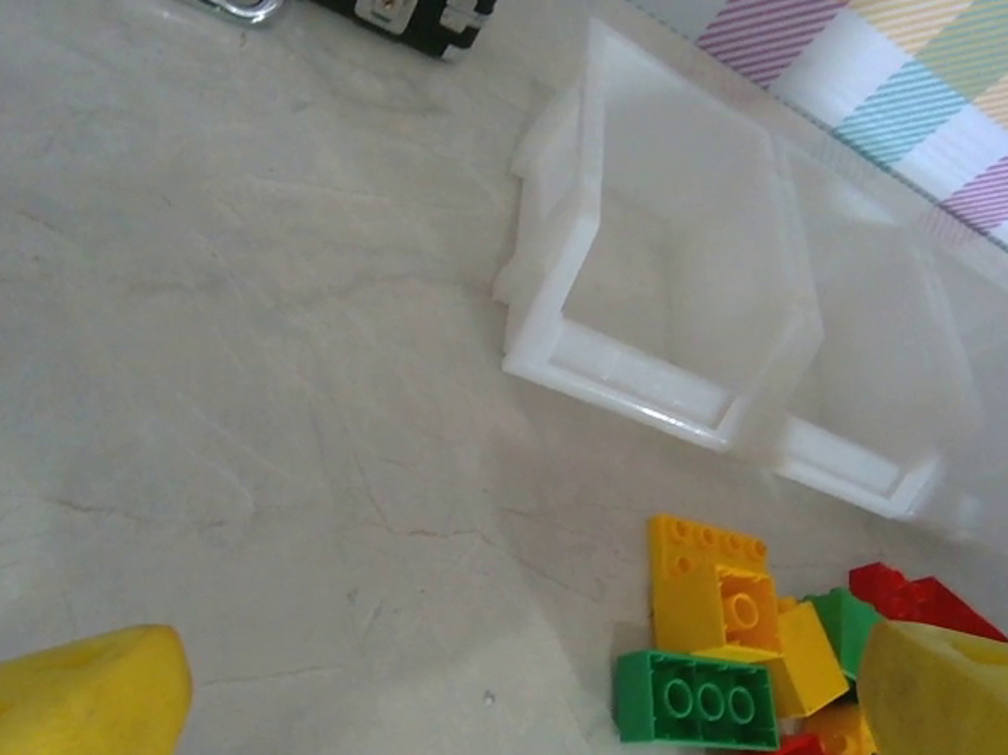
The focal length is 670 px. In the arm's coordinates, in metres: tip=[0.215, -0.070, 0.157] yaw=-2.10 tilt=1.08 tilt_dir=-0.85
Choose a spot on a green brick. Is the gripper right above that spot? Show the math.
Green brick: at (675, 699)
Where the gripper would land: (276, 740)
Offset right in the image: about 0.141 m
Offset up in the image: about 0.019 m
Image right, in the arm's axes = (cos(yaw), sin(yaw)) = (cos(-2.10), sin(-2.10)) = (-0.505, -0.863)
Image up, in the arm's axes = (-sin(yaw), cos(yaw)) = (0.863, -0.505)
Move = offset right * image right + offset up * image up = 0.141 * (-0.505, -0.863) + 0.019 * (0.863, -0.505) = (-0.055, -0.131) m
New position = tip + move = (0.215, -0.070) + (-0.055, -0.131) = (0.160, -0.201) m
Length of the move = sqrt((-0.055)^2 + (-0.131)^2) = 0.142 m
Lined up (within 0.02 m)? 0.142 >= 0.02, so no
